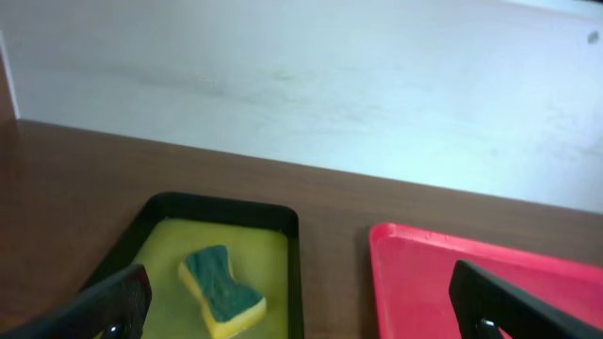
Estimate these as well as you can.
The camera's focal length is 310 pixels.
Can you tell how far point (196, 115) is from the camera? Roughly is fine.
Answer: 0.60 meters from the camera.
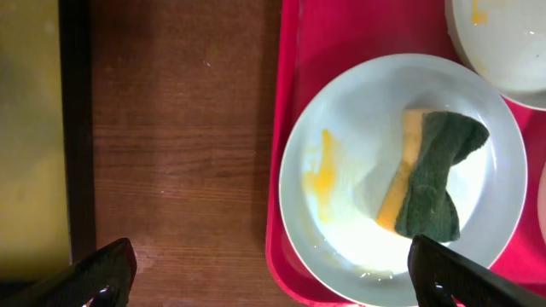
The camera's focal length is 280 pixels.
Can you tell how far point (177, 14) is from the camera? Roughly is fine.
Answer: 0.20 meters from the camera.
